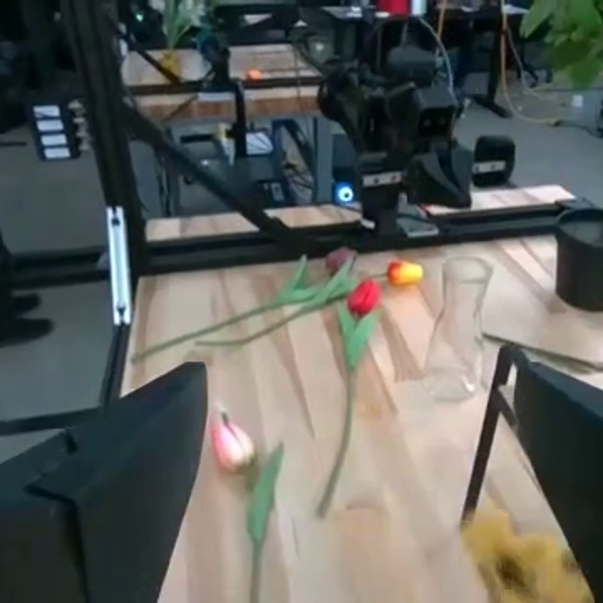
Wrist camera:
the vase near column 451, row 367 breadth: 0.046 m
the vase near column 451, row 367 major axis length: 0.149 m
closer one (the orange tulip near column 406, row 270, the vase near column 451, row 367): The vase
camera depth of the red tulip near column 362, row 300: 0.672 m
